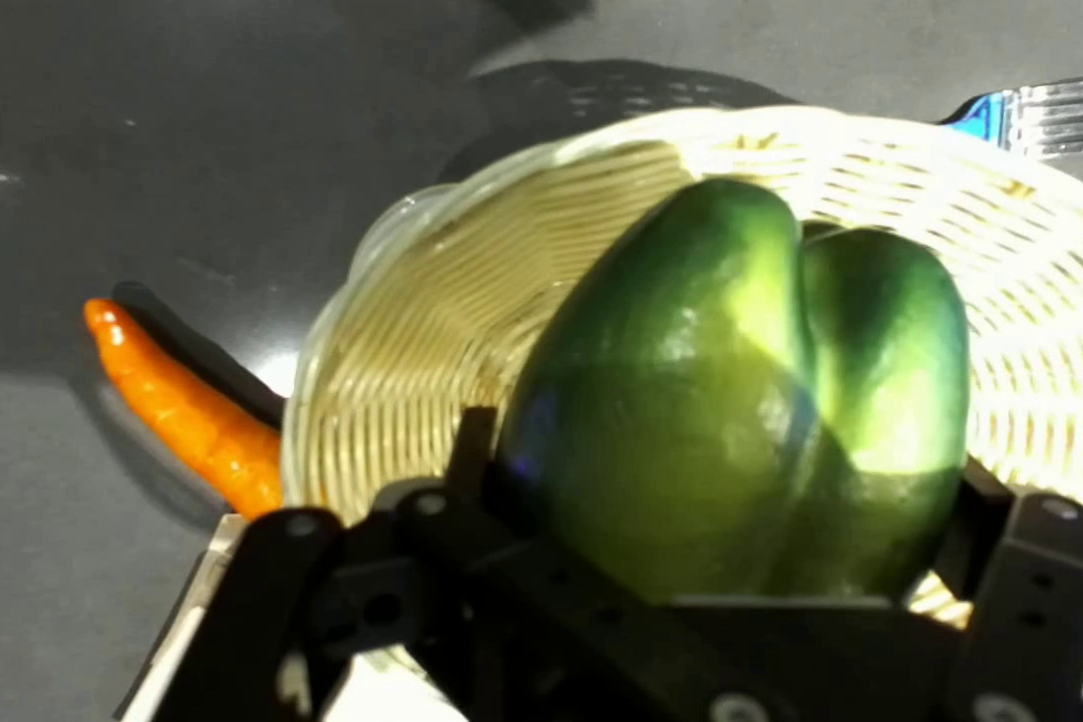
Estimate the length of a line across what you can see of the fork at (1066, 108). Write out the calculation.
True size ≈ 2.6 cm
Edges: (1063, 80), (1072, 153)
Size in the image = √((1072 - 1063)² + (153 - 80)²) = 74 px
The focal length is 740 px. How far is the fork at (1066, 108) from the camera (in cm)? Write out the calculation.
Distance from the camera = focal length × true size / size in the image = 740 × 2.6 / 74 = 26.0 cm
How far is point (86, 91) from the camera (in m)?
0.246
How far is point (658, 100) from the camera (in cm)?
25.8
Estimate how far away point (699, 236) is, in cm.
12.1
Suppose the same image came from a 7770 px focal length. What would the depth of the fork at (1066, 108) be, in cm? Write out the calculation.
Distance from the camera = focal length × true size / size in the image = 7770 × 2.6 / 74 = 273.0 cm
